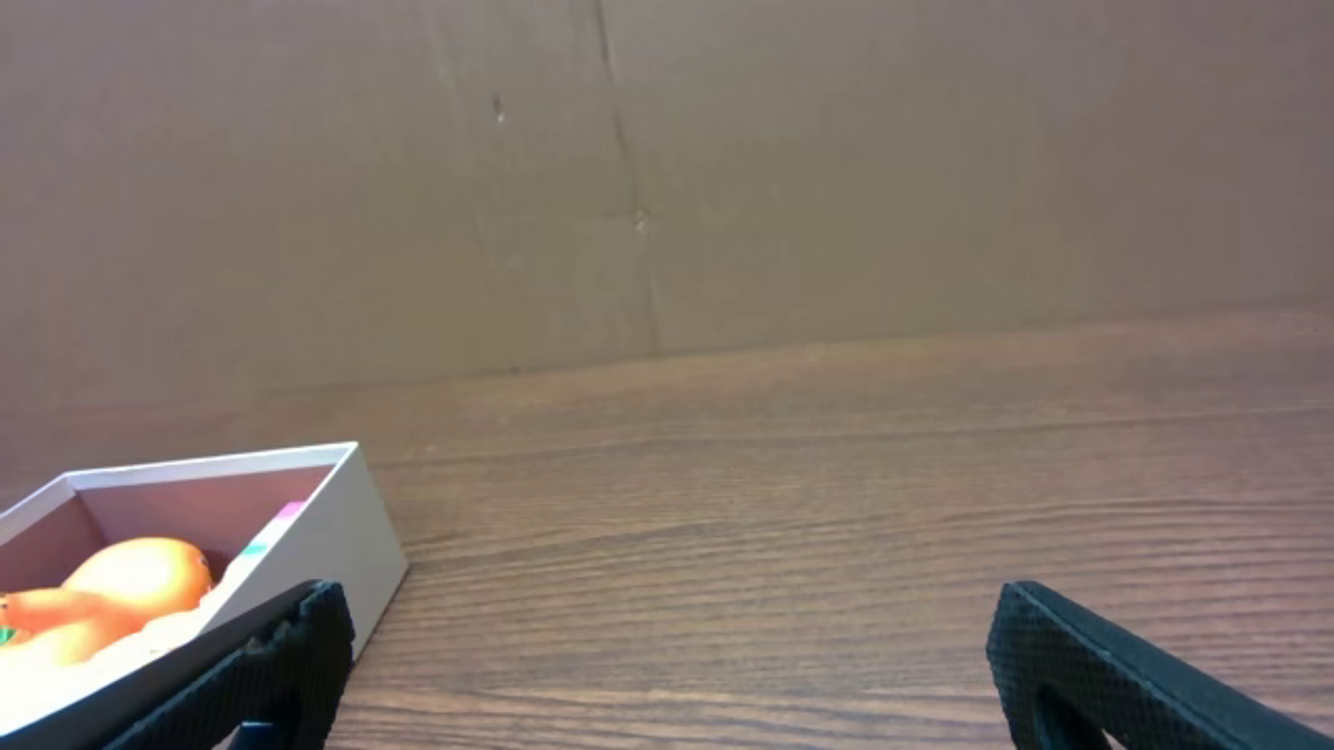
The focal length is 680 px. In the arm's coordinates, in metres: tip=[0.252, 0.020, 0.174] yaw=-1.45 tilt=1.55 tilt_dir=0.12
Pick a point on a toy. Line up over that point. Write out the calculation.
Toy: pixel (140, 582)
Spot straight below the gripper: below the picture
Offset right in the picture ~ -0.300 m
Offset up in the picture ~ 0.199 m
Picture right, in the arm's axes = (cos(yaw), sin(yaw)) = (cos(-1.45), sin(-1.45)) = (0.121, -0.993)
Picture up, in the arm's axes = (-sin(yaw), cos(yaw)) = (0.993, 0.121)
Move = offset right * picture right + offset up * picture up = -0.300 * (0.121, -0.993) + 0.199 * (0.993, 0.121) = (0.161, 0.322) m
Goal = tip + move = (0.252, 0.020) + (0.161, 0.322) = (0.413, 0.342) m
Distance to move = sqrt(0.161**2 + 0.322**2) = 0.360 m
Already lined up (within 0.02 m)? 0.360 >= 0.02, so no
